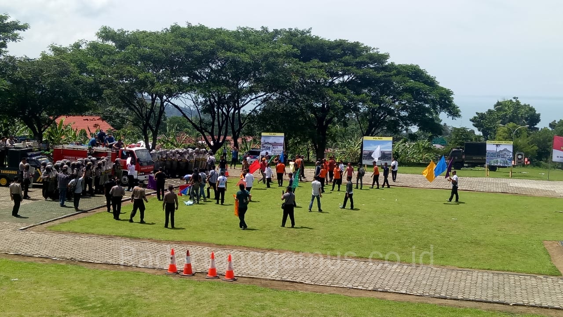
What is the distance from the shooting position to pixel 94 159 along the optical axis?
1043 inches

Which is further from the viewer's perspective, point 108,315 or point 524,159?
point 524,159

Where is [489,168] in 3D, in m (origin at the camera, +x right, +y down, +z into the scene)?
(18.25, 0.87, 49.66)

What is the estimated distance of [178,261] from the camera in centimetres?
1495

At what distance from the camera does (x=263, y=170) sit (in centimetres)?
3155

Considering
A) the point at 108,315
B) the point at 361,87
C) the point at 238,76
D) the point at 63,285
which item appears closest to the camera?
the point at 108,315

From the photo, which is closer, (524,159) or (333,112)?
(333,112)

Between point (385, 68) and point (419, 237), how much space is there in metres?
40.0

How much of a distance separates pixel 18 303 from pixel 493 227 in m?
16.2

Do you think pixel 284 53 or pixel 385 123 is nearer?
pixel 284 53

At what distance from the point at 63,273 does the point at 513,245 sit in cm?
1330

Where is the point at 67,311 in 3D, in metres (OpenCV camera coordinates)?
(-4.10, 2.93, 10.87)

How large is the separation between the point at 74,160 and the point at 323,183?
43.1 feet

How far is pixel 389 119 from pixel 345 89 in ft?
25.9

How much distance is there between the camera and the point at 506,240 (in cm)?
1866

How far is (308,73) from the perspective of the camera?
48312 millimetres

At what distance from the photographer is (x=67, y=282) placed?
12.8 metres

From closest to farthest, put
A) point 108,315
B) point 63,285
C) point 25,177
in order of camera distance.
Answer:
point 108,315
point 63,285
point 25,177

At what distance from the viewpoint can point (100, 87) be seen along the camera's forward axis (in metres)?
43.0

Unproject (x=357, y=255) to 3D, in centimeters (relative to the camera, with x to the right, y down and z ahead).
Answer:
(217, 277, 1617)

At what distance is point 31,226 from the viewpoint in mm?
19250

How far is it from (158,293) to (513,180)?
32.5 metres

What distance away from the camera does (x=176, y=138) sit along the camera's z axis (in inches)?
2137
